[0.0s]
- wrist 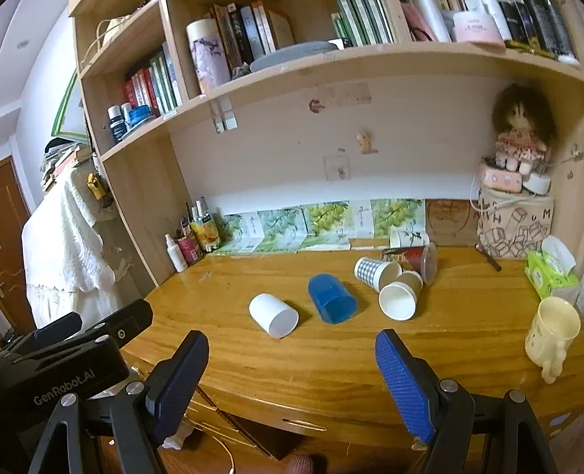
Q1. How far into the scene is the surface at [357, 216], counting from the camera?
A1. 740 millimeters from the camera.

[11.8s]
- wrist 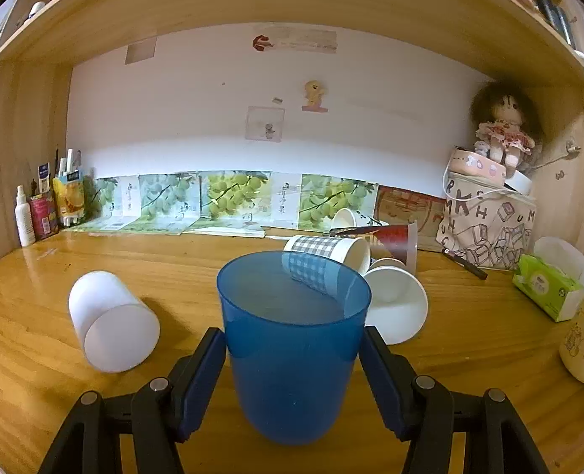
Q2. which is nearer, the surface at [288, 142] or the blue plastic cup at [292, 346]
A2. Closer: the blue plastic cup at [292, 346]

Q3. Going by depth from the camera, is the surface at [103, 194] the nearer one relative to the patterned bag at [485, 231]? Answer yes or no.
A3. No

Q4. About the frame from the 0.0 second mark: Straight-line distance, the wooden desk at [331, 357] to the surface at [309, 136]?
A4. That's roughly 556 millimeters.

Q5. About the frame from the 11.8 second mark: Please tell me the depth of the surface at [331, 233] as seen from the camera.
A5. Roughly 334 millimeters.

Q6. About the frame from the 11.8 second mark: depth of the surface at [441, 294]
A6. Looks like 306 millimeters.

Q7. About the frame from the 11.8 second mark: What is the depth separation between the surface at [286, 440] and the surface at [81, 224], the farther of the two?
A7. About 372 millimeters further away.

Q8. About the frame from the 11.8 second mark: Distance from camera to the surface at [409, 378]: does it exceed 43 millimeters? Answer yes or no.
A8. Yes

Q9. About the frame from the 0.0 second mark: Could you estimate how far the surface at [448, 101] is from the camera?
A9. The surface at [448, 101] sits about 496 millimeters away.

